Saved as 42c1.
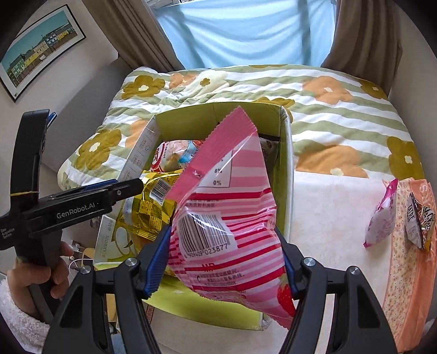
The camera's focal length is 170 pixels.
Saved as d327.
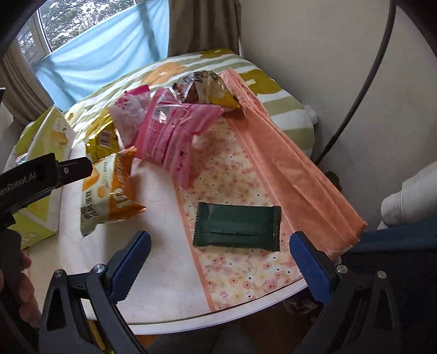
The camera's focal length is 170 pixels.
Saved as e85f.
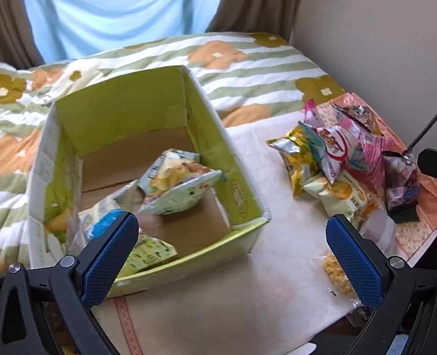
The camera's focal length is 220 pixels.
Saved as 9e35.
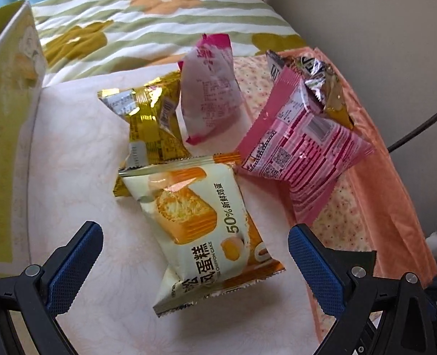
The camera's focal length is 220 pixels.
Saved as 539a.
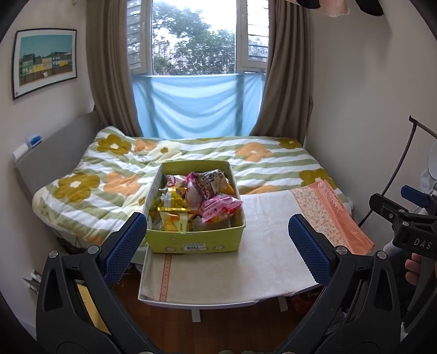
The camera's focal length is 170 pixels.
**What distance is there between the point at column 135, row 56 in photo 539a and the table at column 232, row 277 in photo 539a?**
Looks like 1939 mm.

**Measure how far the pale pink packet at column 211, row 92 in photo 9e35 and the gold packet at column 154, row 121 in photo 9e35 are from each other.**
~70 mm

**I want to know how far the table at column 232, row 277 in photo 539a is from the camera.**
Estimated at 389 mm.

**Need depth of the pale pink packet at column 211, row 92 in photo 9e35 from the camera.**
That's 217 mm.

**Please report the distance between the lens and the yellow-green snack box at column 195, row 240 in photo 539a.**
399 mm or so.

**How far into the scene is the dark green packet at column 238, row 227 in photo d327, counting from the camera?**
About 176 mm.

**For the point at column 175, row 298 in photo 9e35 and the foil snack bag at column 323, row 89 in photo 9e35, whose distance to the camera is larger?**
My answer is the foil snack bag at column 323, row 89 in photo 9e35.

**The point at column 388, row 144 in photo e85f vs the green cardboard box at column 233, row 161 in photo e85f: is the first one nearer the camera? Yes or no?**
No

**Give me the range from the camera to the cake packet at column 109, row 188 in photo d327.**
The depth is 167 mm.

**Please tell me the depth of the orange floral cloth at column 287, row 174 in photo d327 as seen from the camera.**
It's about 150 mm away.

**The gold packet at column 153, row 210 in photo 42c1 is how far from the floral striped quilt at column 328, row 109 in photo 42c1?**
Best guess: 789 mm.

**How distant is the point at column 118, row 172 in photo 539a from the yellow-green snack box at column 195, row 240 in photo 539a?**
Roughly 985 mm in a straight line.

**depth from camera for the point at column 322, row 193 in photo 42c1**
270 mm, roughly.

